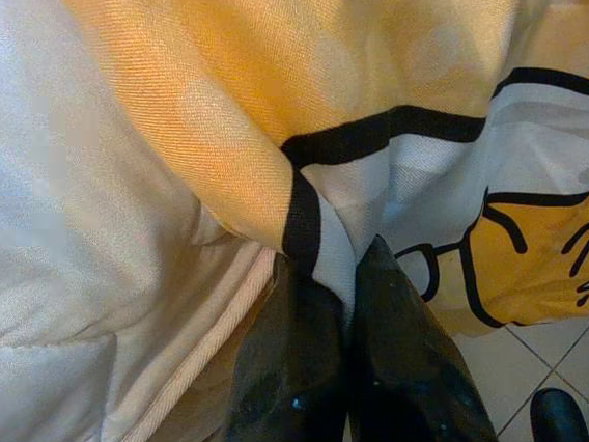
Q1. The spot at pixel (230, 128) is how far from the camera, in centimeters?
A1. 6.3 centimeters

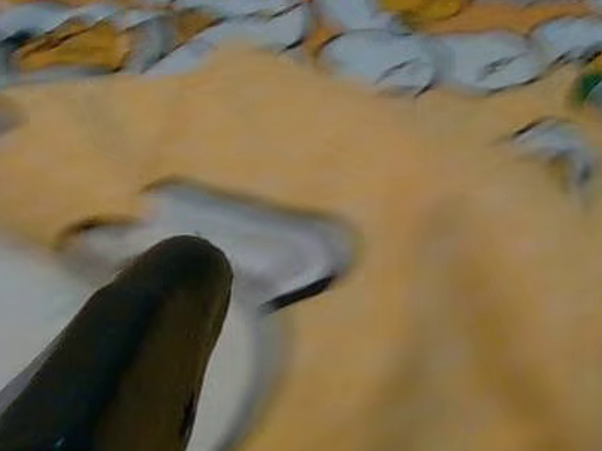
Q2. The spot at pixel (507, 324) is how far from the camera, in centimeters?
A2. 21.9 centimeters

